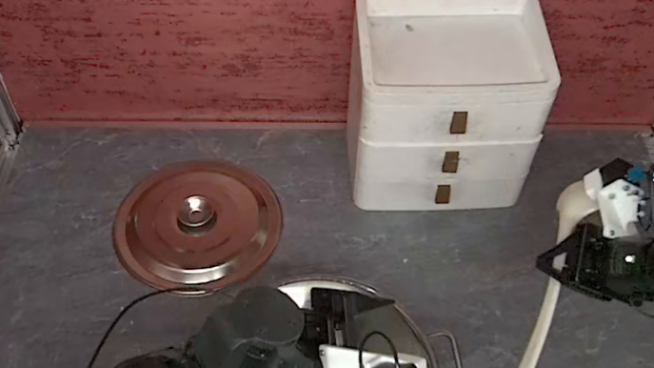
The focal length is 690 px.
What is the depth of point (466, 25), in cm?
103.8
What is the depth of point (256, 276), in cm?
104.9
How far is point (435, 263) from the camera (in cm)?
105.6
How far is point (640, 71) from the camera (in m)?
1.182
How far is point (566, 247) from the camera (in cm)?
75.7
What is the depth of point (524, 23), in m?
1.042
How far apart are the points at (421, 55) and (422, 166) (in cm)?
16.3
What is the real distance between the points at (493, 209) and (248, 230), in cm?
39.7
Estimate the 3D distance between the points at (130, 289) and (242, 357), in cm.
56.3
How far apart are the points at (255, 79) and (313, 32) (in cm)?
14.0
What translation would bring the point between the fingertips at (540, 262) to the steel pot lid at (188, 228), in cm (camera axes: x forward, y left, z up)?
28.0, 45.6, 2.5
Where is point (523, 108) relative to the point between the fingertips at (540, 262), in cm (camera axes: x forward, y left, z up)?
15.7, -2.9, 19.8
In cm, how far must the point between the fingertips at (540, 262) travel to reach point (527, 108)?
25.6
